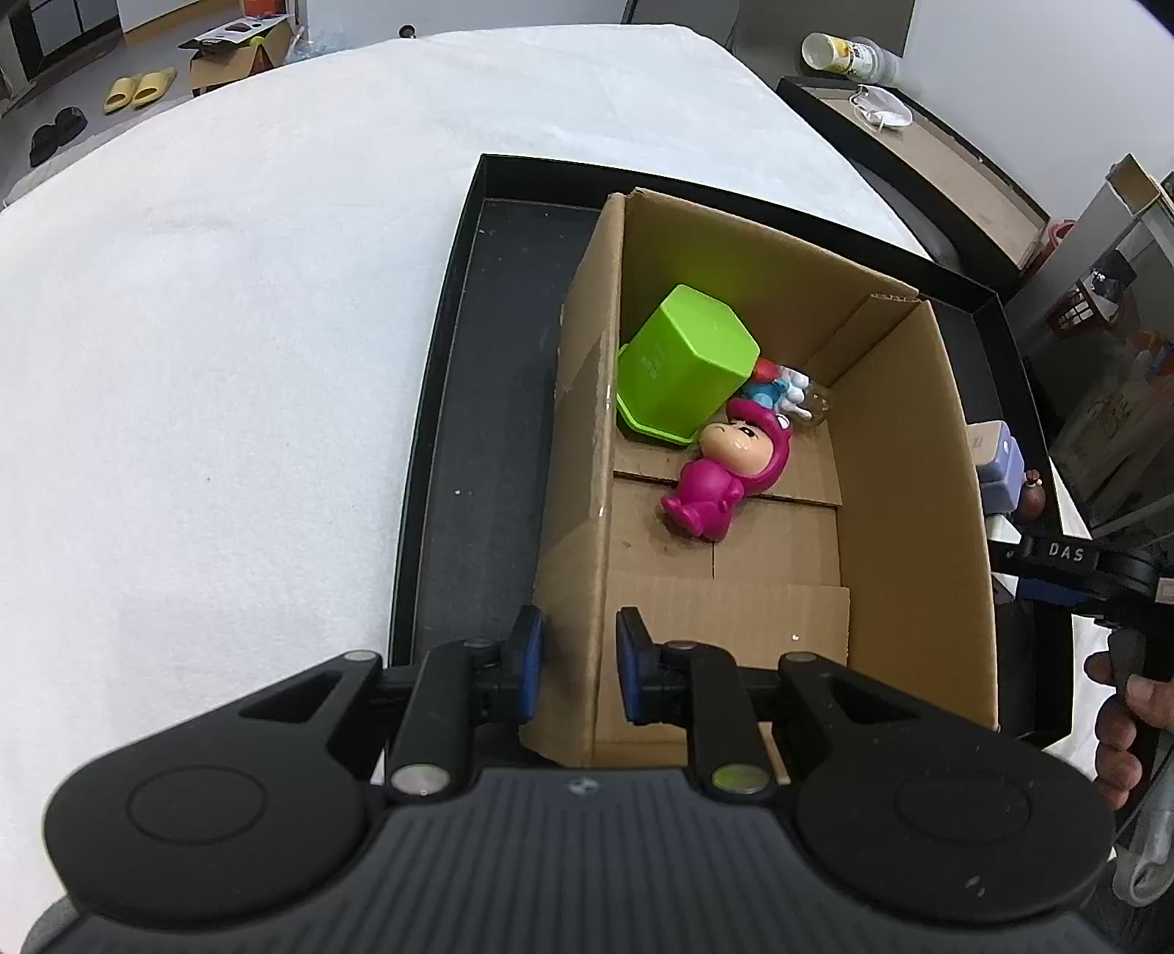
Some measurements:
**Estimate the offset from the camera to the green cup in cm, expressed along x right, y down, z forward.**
3.6, -4.7, 20.1

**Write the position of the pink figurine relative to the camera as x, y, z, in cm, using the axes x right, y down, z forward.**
5.2, -0.6, 21.2

